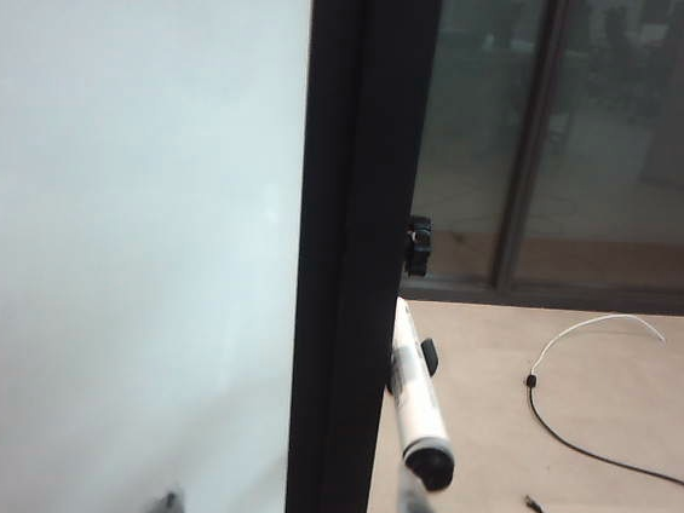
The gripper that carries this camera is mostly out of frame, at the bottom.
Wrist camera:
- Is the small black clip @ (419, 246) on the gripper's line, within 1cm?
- no
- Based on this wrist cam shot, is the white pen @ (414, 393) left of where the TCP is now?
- no
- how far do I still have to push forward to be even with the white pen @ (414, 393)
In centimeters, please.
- 8.1cm along the approach axis.
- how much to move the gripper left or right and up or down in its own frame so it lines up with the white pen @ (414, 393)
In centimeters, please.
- It's 3.2cm to the right and 4.8cm down.
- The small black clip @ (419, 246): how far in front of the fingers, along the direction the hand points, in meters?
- 0.109m or so.
